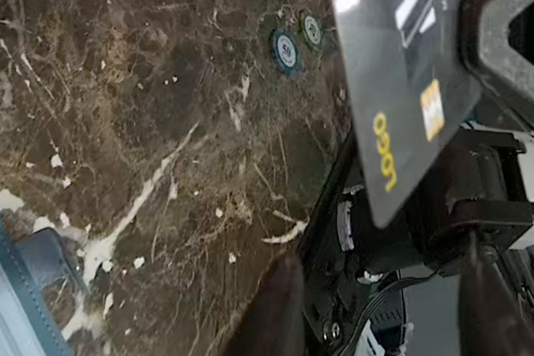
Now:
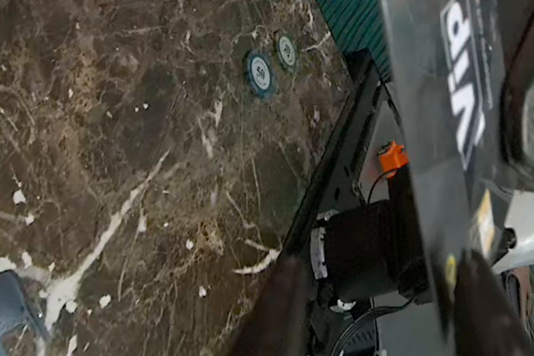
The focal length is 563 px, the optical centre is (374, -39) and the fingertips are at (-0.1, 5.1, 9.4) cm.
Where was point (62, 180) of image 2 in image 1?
[96, 146]
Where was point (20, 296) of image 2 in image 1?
[59, 252]
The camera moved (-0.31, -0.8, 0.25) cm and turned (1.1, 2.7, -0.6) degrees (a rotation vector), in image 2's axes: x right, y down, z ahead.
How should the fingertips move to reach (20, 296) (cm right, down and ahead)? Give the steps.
Same point in image 1: (59, 252)
Lens distortion: small
Corrected for the turn = (59, 252) rotated by (-1.1, -2.7, 0.6) degrees = (16, 271)
Disparity in y = 271 - 296 = -25 px
Pixels from centre = 271 - (-39) = 310 px
Depth = (focal length × move down - pixels from centre × move ahead) / disparity = (563 × (-0.8) - 310 × 0.25) / (-25) = (-450.4 - 77.5) / (-25) = -527.9 / (-25) = 21.1 cm
Right of the camera ≈ -13.3 cm
Down from the camera ≈ 11.8 cm
From the fingertips = (right, down, depth) - fingertips = (-13.3, 11.8, 21.1) - (-0.1, 5.1, 9.4) = (-13.2, 6.7, 11.7) cm
Is that point where the fingertips would close? no
